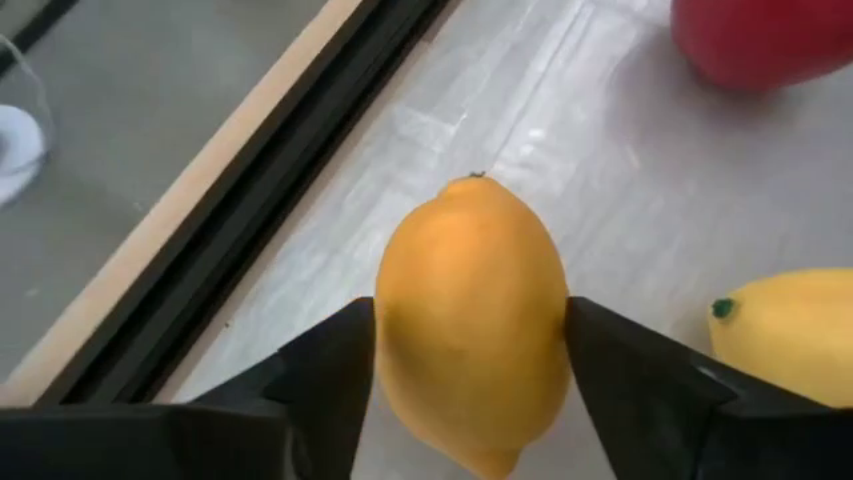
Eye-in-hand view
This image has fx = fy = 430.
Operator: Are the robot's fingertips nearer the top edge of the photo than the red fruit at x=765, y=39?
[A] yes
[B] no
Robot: [B] no
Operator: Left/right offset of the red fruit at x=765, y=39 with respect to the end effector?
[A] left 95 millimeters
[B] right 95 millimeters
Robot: [B] right 95 millimeters
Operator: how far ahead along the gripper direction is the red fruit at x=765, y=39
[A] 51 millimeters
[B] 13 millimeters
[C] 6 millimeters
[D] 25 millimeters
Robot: [A] 51 millimeters
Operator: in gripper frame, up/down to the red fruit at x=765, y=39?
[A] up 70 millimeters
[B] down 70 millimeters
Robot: [A] up 70 millimeters
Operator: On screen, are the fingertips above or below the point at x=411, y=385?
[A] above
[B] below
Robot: [A] above
